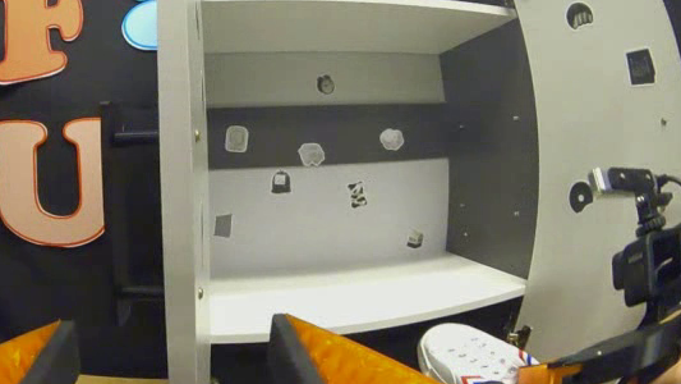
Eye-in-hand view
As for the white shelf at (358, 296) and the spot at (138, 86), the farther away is the spot at (138, 86).
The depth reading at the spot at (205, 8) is 456 millimetres.
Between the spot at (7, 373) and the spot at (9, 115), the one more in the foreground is the spot at (7, 373).
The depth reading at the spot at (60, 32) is 673 millimetres.
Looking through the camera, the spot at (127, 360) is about 829 millimetres away.
